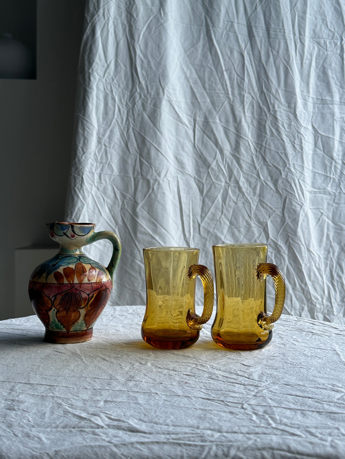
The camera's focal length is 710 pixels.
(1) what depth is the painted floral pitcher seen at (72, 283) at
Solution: 34.8 in or so.
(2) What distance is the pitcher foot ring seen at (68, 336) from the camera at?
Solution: Looks like 35.6 in.
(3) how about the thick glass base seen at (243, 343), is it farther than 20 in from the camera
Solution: yep
